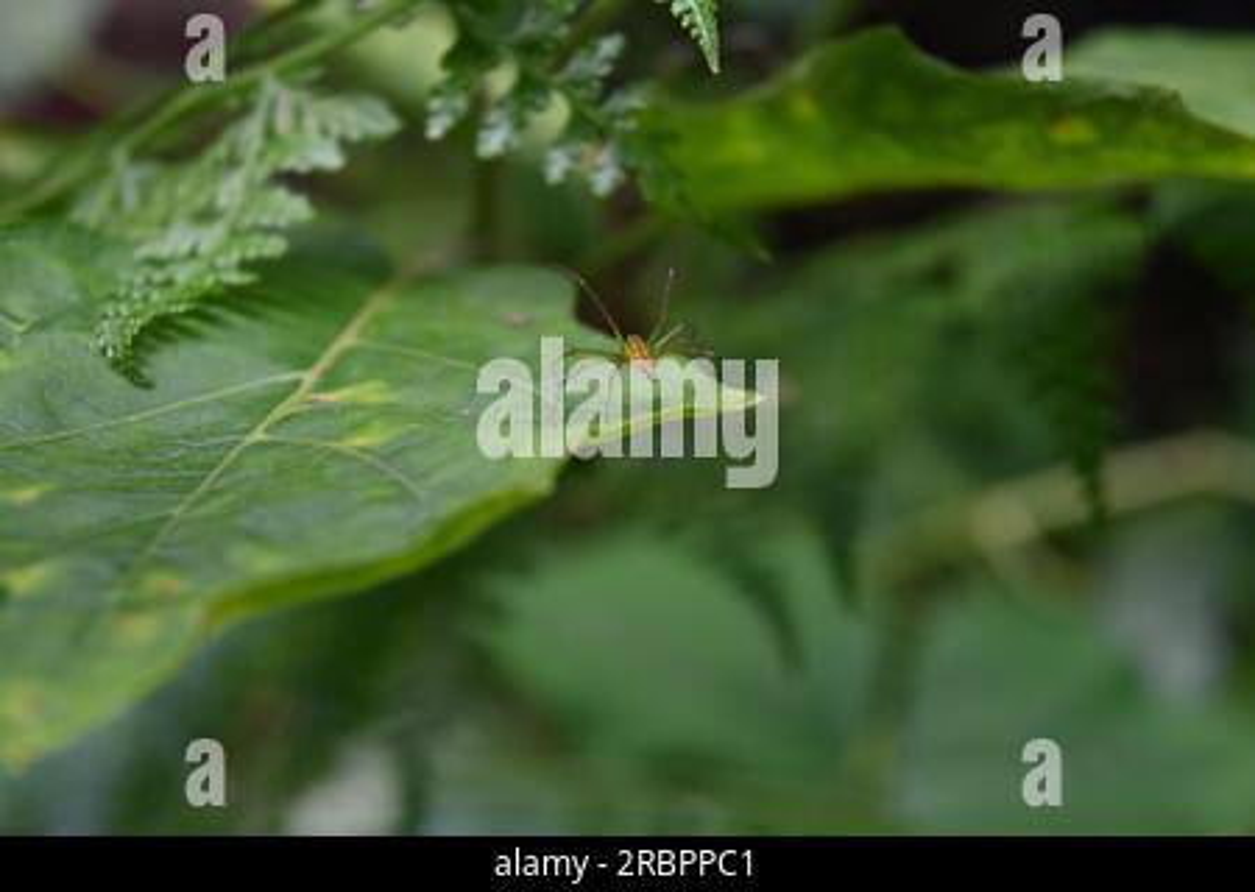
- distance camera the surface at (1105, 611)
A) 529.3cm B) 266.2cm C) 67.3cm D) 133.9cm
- C) 67.3cm
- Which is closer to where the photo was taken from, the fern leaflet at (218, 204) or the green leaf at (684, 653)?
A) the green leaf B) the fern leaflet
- B) the fern leaflet
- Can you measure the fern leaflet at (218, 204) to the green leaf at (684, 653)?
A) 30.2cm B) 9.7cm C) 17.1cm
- A) 30.2cm
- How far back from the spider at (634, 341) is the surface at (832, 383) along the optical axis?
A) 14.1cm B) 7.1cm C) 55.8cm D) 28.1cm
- A) 14.1cm
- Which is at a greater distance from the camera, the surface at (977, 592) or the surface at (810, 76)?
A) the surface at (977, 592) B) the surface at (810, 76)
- A) the surface at (977, 592)
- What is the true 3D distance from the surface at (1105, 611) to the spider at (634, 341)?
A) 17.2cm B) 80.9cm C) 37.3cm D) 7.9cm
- C) 37.3cm
